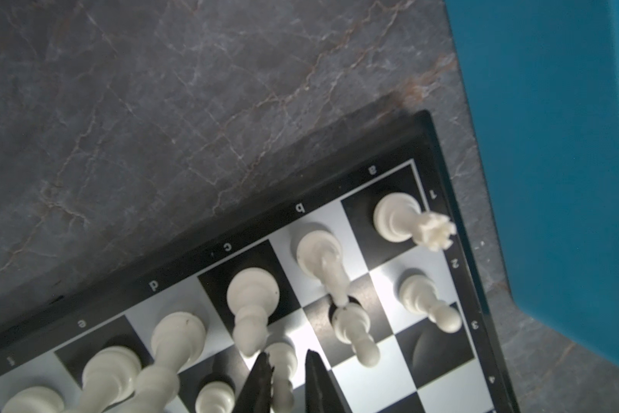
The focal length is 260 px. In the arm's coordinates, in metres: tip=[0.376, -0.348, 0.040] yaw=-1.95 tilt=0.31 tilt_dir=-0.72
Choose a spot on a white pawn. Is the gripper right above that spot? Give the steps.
White pawn: at (284, 400)
Spot straight below the gripper: (284, 340)
Error right in the picture ≈ -0.002 m
Error up in the picture ≈ -0.006 m
Picture right, in the arm's axes = (cos(yaw), sin(yaw)) = (cos(-1.95), sin(-1.95)) = (-0.370, -0.929)
Picture up, in the arm's axes = (-sin(yaw), cos(yaw)) = (0.929, -0.370)
Move = error right × picture right + error up × picture up = -0.002 × (-0.370, -0.929) + (-0.006) × (0.929, -0.370) = (-0.005, 0.004) m
Goal = tip + move = (0.376, -0.348) + (-0.005, 0.004) = (0.371, -0.344) m
Length of the move = √((-0.005)² + 0.004²) = 0.006 m
Lined up (within 0.02 m)? 0.006 < 0.02, so yes
